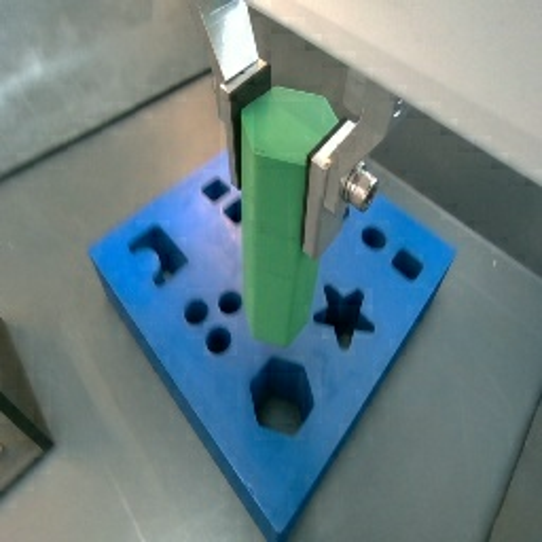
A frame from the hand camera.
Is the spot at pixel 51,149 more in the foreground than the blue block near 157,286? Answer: no
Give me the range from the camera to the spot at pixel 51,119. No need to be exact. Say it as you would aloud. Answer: four hundred thirty-nine millimetres
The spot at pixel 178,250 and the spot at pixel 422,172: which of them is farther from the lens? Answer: the spot at pixel 422,172
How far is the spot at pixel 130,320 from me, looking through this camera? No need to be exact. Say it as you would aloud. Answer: two hundred sixty-one millimetres
